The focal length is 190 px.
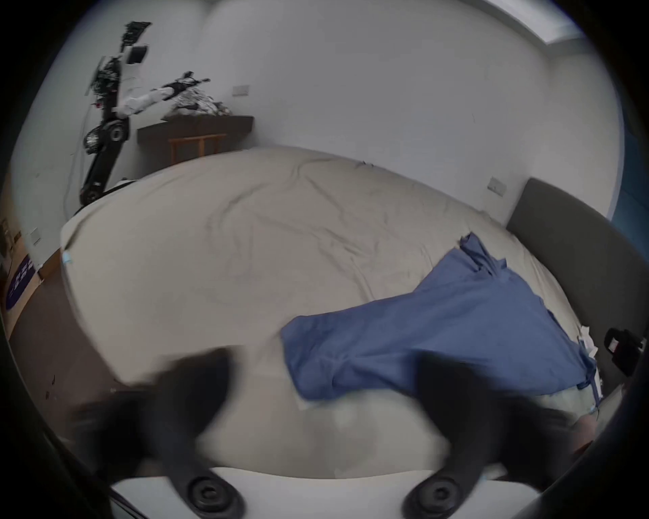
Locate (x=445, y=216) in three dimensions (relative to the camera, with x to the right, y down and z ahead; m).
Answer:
(0.472, -0.172, 0.644)

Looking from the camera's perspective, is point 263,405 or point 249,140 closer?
point 263,405

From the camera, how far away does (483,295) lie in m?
0.28

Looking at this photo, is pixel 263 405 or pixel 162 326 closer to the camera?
pixel 263 405

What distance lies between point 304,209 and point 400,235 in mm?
222

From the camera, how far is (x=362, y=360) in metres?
0.16

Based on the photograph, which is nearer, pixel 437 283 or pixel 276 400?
pixel 276 400

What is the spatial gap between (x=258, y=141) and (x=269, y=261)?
5.050 feet

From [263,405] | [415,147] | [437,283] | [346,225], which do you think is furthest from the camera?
[415,147]

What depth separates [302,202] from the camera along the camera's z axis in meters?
0.45

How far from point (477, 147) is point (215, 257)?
63.73 inches

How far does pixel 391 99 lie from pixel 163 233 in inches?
56.69

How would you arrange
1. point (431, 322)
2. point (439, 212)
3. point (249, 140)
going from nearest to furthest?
point (431, 322), point (439, 212), point (249, 140)

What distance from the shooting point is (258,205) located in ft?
1.30

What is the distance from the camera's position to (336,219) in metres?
0.40

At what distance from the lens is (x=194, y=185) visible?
439mm

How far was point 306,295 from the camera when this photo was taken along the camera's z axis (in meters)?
0.23

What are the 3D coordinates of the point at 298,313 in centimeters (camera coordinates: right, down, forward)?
(-3.0, 5.9, 21.0)

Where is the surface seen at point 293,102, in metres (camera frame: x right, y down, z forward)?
(-0.236, -1.184, 1.107)

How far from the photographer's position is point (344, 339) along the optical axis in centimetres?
18.9

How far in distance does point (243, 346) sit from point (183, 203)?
0.38 metres

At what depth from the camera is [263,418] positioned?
0.385ft

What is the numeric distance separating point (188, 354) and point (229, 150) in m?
1.86
